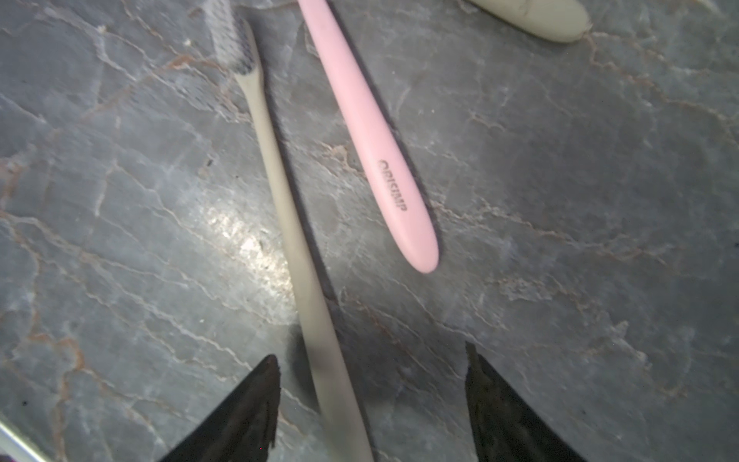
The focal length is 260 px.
Shift the hand to face the beige toothbrush near (280,208): how much over and up or down in mm? Roughly is fine.
Answer: 36 left, then 49 up
In image space from the wrist cam, does the gripper go up or down toward the pink toothbrush near (368,131)?
Answer: up
Along the approach direction, how far must the gripper still advance to reach the beige toothbrush near (280,208) in mm? Roughly is fine.
Answer: 28
